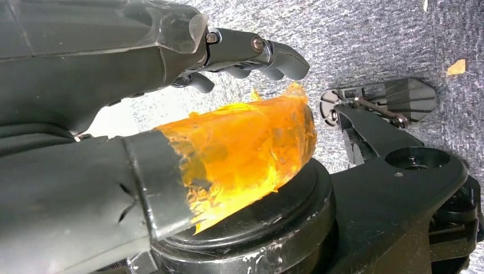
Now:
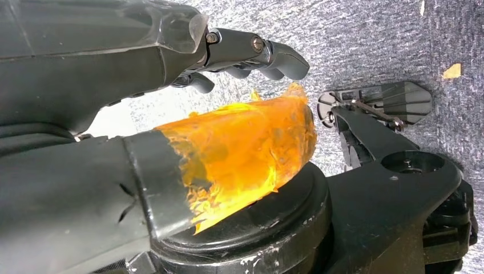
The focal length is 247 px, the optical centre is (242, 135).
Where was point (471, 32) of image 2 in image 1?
[475, 27]
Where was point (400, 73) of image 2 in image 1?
[404, 70]
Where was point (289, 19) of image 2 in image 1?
[291, 17]
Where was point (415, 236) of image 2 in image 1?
[421, 233]
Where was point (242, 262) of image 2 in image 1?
[244, 259]
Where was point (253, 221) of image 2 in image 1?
[256, 217]
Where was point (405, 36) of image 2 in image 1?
[408, 33]
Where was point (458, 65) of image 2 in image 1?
[463, 61]
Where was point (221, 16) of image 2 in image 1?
[223, 16]
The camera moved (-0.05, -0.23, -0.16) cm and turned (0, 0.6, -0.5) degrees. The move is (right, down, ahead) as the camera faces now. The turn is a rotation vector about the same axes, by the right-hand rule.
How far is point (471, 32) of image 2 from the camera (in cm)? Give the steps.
In image 1: (475, 27)
Lens distortion: small
Without the rotation = (475, 27) rotated by (0, -0.6, 0.5) degrees = (471, 30)
Shift in y = 30 − 32 = -2 px, too small to triangulate
Estimated depth ≈ 42.3 cm
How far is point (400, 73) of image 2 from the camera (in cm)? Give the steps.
In image 1: (404, 70)
Lens distortion: small
Without the rotation = (404, 70) rotated by (0, -0.6, 0.5) degrees = (401, 72)
Shift in x = 401 − 400 = 1 px, too small to triangulate
Estimated depth ≈ 50.3 cm
